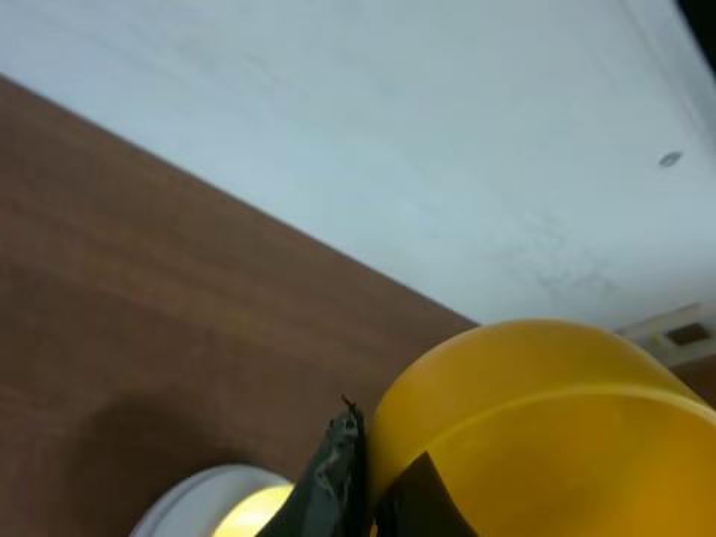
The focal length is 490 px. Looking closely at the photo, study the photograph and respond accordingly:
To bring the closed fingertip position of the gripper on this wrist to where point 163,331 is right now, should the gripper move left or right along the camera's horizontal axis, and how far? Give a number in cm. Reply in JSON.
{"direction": "left", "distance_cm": 15.8}

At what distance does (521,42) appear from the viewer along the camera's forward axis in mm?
360

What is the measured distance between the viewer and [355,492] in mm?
67

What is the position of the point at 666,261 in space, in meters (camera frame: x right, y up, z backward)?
(0.395, 0.009, -0.597)

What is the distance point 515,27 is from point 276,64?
0.183m

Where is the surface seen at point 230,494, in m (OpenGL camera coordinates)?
(-0.086, -0.154, -0.332)

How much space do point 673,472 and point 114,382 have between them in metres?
0.351

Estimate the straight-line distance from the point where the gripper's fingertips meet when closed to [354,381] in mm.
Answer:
424

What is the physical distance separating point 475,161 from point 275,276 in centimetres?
22.8

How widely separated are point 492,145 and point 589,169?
4.23 inches

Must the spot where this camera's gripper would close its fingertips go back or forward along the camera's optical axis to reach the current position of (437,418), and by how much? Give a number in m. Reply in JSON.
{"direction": "back", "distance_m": 0.022}

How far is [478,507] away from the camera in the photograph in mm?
103

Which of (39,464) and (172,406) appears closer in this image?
(39,464)

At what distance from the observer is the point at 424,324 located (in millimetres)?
639

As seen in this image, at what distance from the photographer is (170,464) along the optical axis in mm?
353

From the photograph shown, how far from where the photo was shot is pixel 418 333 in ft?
2.045

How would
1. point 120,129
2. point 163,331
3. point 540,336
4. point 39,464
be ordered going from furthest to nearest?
point 120,129 > point 163,331 > point 39,464 > point 540,336

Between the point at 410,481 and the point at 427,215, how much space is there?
18.60 inches

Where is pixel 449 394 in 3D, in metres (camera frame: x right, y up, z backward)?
(0.015, -0.020, -0.077)

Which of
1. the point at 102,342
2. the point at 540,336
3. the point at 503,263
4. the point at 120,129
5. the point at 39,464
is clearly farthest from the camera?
the point at 503,263

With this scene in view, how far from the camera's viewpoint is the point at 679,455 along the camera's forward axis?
0.094m

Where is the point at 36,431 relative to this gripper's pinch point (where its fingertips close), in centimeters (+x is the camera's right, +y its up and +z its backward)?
(-20.3, -6.8, -21.4)

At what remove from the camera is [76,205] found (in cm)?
38.8

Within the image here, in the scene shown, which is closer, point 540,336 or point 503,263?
point 540,336

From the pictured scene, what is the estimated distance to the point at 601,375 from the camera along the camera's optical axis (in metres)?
0.074

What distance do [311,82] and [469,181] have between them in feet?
0.607
